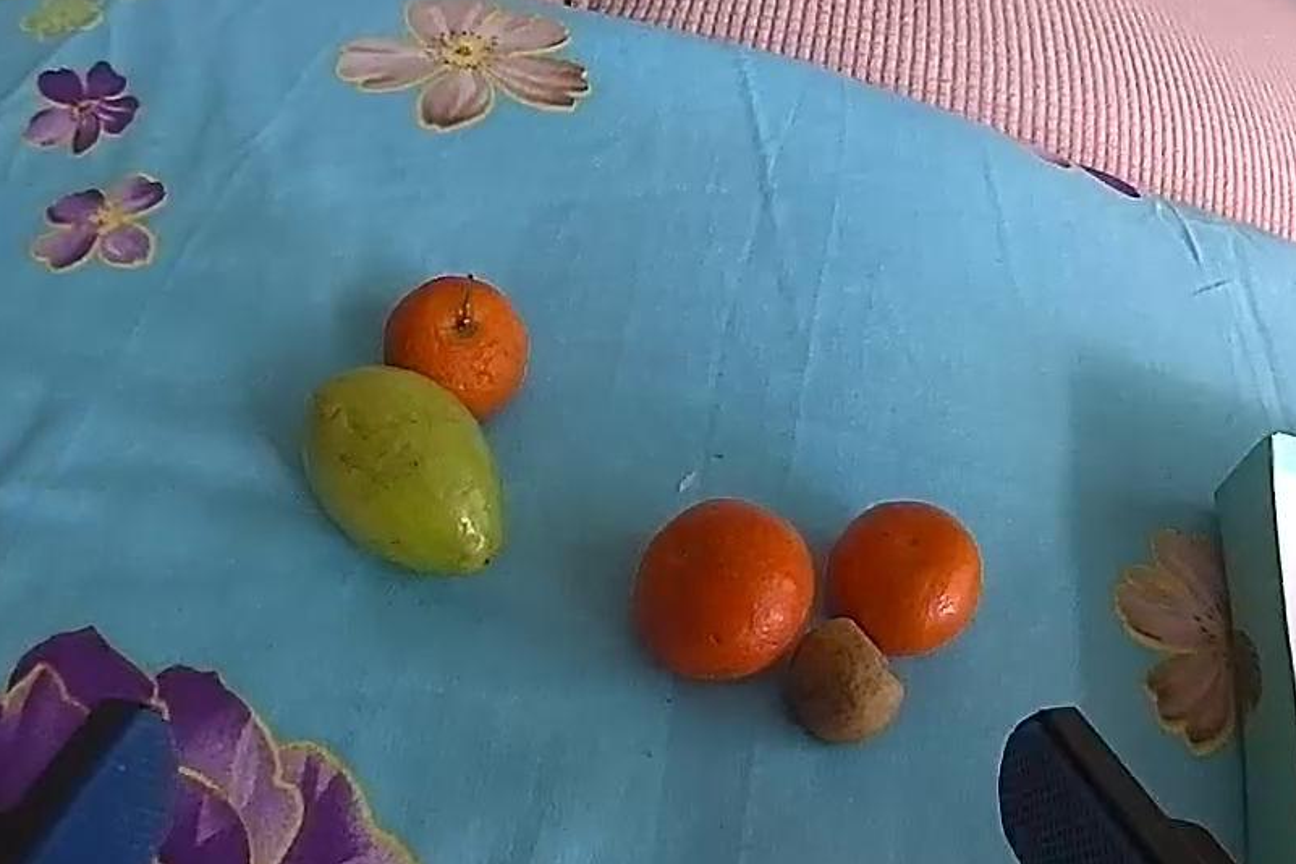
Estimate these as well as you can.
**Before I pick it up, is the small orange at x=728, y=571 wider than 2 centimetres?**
Yes.

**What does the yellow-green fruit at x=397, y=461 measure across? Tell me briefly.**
Somewhere near 4.2 centimetres.

